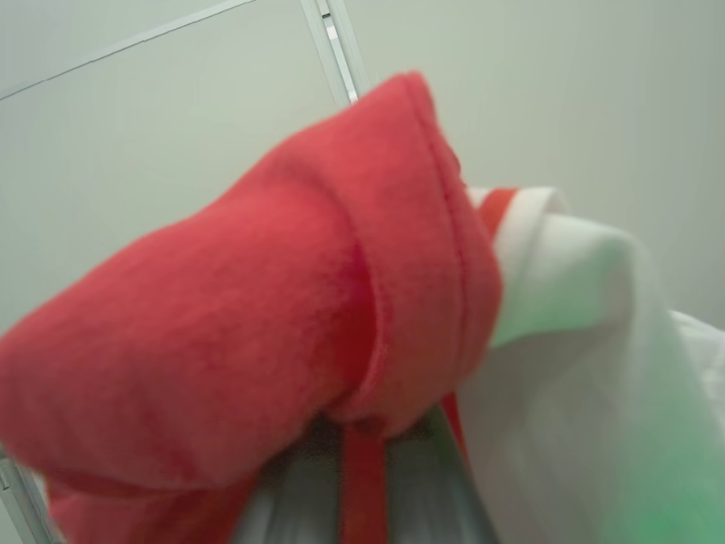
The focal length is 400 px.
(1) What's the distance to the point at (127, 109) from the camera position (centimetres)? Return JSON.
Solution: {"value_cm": 82.6}
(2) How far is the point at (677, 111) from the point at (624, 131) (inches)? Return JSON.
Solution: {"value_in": 5.0}
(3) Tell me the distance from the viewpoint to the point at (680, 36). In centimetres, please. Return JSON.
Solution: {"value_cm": 84.3}
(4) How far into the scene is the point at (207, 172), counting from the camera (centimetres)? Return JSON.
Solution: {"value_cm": 84.6}
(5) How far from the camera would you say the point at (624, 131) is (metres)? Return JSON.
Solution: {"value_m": 0.858}
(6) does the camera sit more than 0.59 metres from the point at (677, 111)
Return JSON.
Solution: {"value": true}
